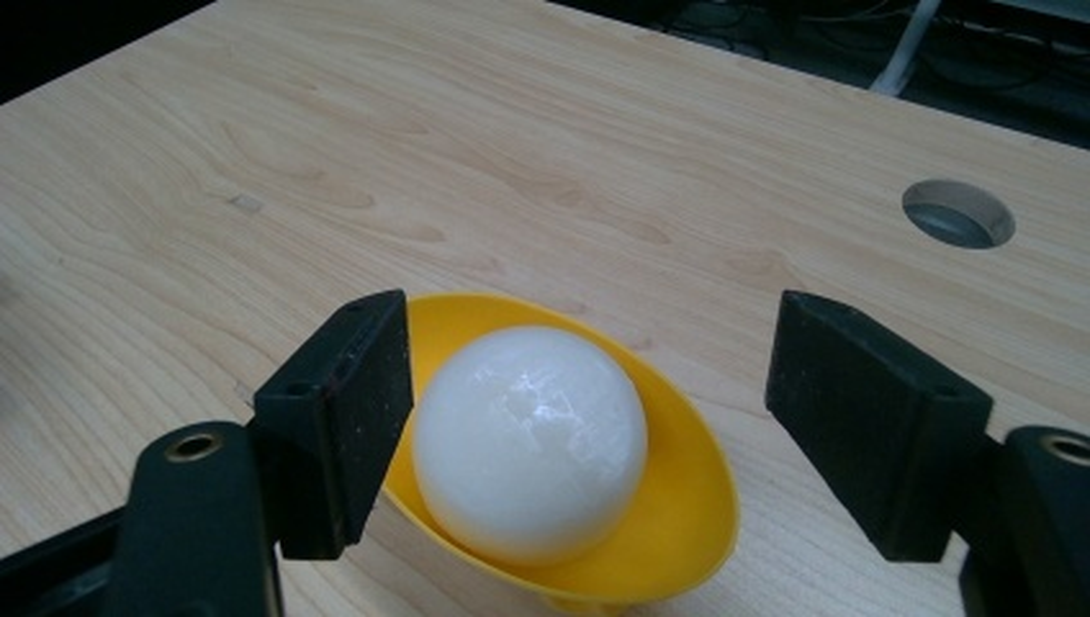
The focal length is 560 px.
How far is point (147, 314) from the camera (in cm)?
26.2
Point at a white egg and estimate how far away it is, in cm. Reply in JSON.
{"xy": [530, 428], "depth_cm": 14.4}
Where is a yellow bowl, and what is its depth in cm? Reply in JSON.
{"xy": [667, 546], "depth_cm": 14.8}
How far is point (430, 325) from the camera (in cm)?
18.9
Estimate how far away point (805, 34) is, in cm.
158.0
